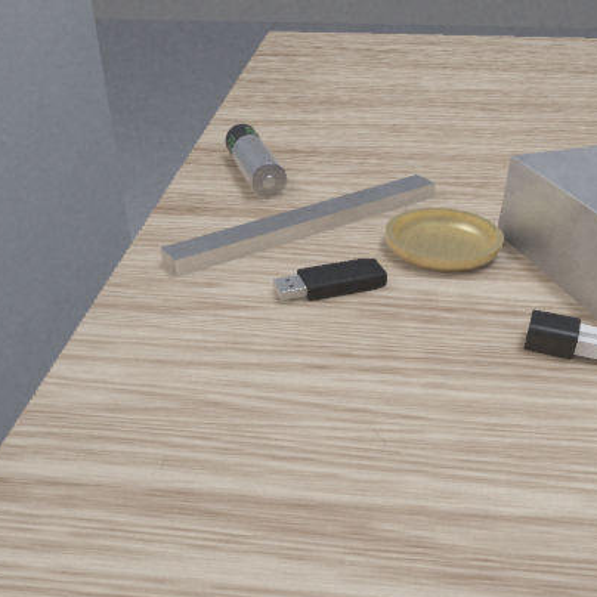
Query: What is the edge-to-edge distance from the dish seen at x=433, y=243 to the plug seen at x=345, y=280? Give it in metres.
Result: 0.014
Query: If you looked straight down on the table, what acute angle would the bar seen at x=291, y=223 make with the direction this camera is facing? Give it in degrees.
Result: 56
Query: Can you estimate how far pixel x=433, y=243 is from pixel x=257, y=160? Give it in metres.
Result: 0.111
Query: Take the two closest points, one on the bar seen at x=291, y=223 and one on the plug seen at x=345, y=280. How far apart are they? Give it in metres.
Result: 0.035
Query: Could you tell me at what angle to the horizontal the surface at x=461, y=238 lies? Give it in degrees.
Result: 0
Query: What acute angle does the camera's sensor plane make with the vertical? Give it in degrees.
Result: 32
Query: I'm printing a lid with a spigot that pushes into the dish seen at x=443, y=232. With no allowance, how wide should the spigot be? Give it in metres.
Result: 0.049
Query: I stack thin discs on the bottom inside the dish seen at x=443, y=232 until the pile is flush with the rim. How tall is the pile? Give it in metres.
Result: 0.007
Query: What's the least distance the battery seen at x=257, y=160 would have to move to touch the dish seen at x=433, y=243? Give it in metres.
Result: 0.071
